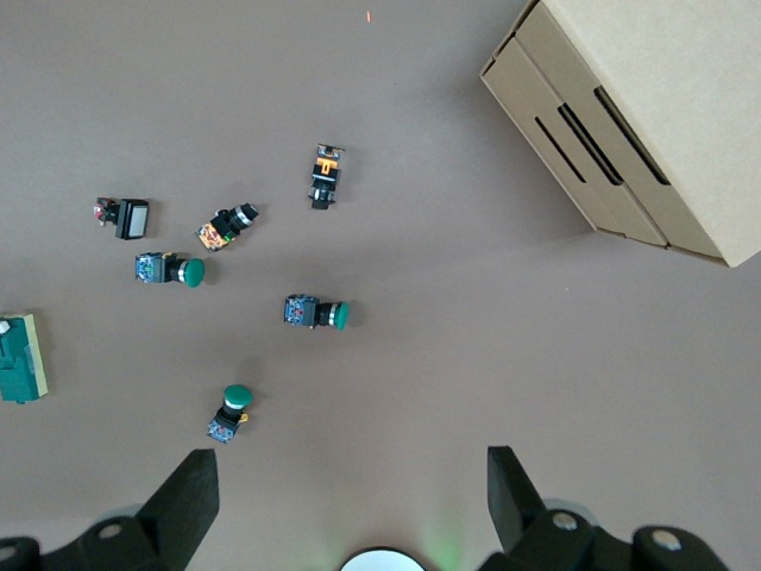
Where does the cardboard box at x=633, y=95 sit, left or right, with respect to the gripper?
=> right
Please report the up or down distance, in the wrist camera image, between the gripper's pointing line and the cardboard box at x=633, y=95. Give it in metres.
=> 0.172 meters up
What's the approach distance from the fingertips to the cardboard box at x=633, y=95 in metres?
=> about 0.167 meters
